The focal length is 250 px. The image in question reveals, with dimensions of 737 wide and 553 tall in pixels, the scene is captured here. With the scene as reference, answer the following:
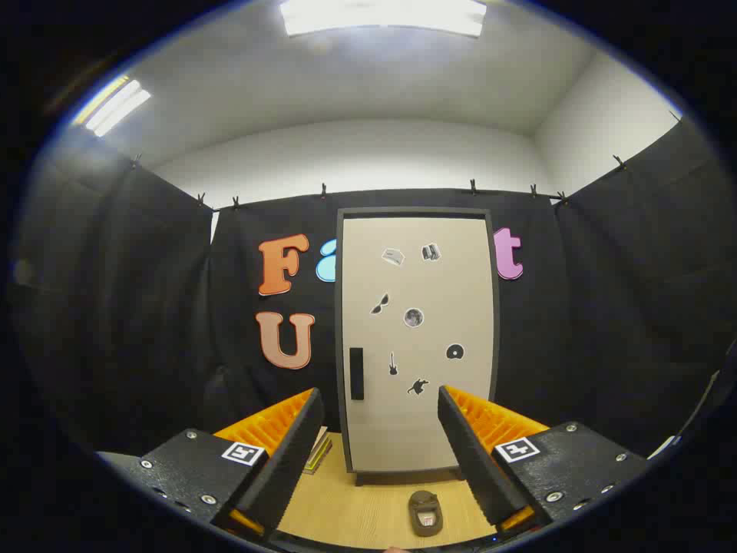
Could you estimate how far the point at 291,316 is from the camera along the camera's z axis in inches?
45.69

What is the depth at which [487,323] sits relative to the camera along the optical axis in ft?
1.692

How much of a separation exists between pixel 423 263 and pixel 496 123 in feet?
8.438

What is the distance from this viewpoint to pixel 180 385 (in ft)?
2.861

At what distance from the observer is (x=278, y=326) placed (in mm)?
1158

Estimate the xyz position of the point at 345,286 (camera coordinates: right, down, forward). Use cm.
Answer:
(-5.0, 2.4, 55.6)

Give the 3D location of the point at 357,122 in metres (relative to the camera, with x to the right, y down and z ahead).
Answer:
(-0.134, -1.738, 2.033)

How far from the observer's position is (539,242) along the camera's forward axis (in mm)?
1135

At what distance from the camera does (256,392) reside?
112.7 cm

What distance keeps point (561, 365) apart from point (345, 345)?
1.163 m

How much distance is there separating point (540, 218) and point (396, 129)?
5.368ft

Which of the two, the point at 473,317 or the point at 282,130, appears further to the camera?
the point at 282,130

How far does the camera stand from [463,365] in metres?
0.501

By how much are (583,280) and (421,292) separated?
39.56 inches

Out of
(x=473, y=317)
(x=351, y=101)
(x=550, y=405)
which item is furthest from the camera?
(x=351, y=101)

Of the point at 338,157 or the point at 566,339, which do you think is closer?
the point at 566,339

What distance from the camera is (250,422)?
93mm

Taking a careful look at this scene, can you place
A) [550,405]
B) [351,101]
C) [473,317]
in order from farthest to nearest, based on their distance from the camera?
[351,101], [550,405], [473,317]

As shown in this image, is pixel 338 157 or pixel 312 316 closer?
pixel 312 316

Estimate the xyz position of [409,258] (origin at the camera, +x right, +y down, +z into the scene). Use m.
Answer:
(0.092, -0.047, 0.558)

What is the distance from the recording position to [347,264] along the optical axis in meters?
0.565

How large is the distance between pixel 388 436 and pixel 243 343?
994 millimetres

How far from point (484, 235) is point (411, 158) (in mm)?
1697
